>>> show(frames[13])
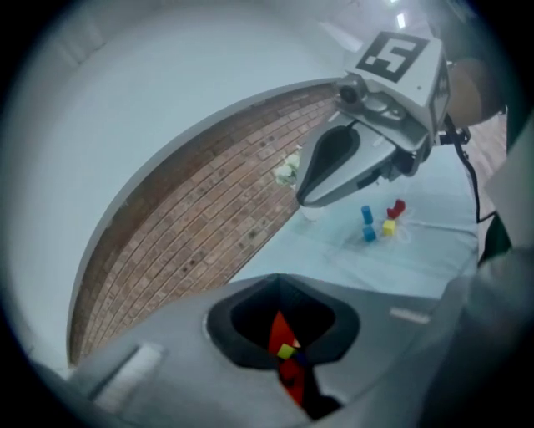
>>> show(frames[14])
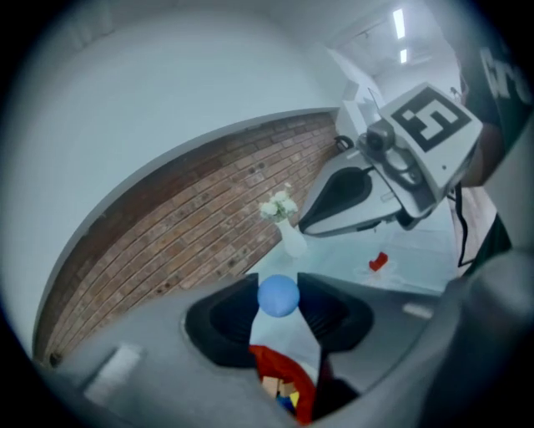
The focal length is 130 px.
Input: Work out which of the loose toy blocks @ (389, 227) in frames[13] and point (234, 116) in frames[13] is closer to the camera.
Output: The loose toy blocks @ (389, 227) in frames[13].
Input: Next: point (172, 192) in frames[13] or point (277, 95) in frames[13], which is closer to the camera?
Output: Point (172, 192) in frames[13].
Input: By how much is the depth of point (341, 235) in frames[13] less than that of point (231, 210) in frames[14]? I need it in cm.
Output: 22.2 cm.
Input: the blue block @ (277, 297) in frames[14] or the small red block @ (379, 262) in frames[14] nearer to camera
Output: The blue block.
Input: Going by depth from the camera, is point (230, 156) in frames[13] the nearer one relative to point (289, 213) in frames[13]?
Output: Yes.
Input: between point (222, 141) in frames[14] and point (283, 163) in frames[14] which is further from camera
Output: Point (283, 163) in frames[14].
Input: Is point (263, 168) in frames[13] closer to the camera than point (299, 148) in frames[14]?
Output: Yes.
